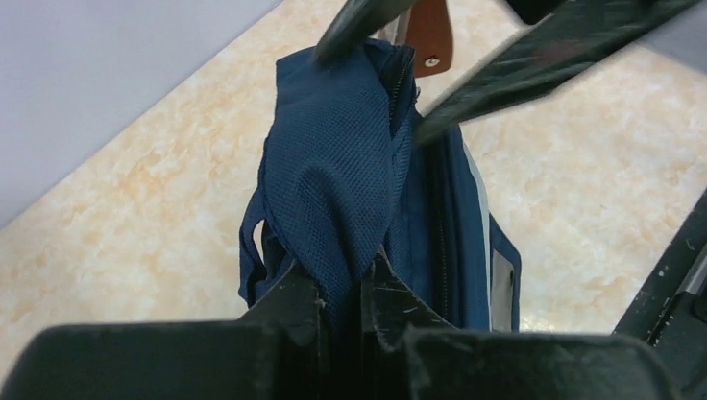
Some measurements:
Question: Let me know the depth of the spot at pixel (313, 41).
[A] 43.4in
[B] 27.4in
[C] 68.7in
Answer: [B]

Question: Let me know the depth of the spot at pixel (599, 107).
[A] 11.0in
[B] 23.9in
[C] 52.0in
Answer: [B]

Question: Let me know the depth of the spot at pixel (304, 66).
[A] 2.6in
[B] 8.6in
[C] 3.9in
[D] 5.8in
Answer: [D]

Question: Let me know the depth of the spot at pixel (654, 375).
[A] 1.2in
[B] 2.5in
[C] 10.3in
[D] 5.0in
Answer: [A]

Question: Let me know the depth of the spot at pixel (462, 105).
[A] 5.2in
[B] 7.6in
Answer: [A]

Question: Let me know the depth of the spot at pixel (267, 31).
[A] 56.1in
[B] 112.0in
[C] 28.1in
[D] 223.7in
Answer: [C]

